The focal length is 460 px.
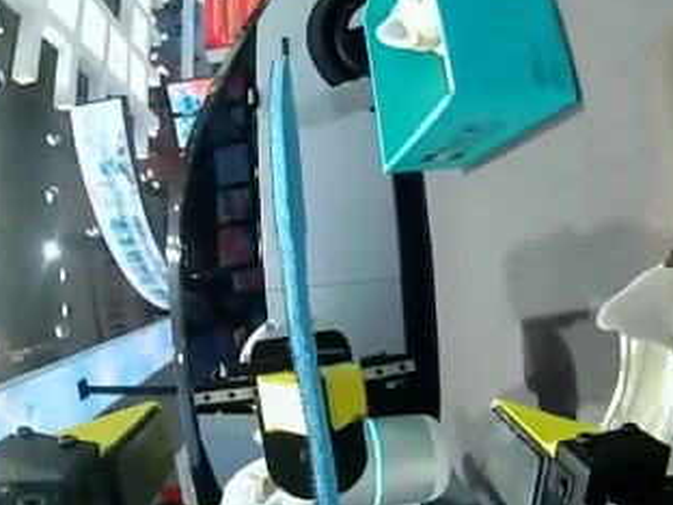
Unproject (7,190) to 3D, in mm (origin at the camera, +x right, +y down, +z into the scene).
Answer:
(-4554, -843, 5127)

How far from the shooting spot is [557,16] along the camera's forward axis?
0.392 m

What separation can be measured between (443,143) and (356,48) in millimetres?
2436

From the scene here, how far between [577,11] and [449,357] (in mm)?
741

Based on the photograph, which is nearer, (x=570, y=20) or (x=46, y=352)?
(x=570, y=20)

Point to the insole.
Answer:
(298, 292)

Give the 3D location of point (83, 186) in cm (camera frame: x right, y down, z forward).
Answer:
(-403.5, -104.4, 646.4)

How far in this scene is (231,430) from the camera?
8.696 ft

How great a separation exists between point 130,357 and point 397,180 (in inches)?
231.95

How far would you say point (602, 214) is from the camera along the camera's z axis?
0.386m

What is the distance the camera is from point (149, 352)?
6.917 metres

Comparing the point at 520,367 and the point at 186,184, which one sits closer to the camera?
the point at 520,367

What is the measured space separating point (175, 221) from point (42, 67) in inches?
212.99

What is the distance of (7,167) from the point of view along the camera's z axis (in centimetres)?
510.1

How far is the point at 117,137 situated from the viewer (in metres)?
6.223

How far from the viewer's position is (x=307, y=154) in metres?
2.633

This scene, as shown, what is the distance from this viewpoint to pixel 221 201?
2767mm
